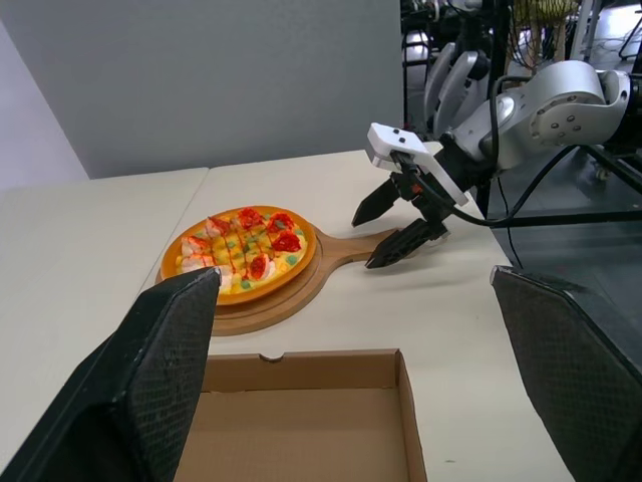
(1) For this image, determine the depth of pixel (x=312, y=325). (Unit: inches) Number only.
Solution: 14.6
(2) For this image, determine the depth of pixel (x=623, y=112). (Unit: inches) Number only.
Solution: 12.3
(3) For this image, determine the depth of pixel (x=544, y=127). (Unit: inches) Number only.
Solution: 12.8
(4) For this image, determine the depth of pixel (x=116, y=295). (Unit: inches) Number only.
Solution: 17.8
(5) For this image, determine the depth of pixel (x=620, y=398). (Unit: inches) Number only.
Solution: 2.3
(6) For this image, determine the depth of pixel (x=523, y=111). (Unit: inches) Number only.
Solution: 13.0
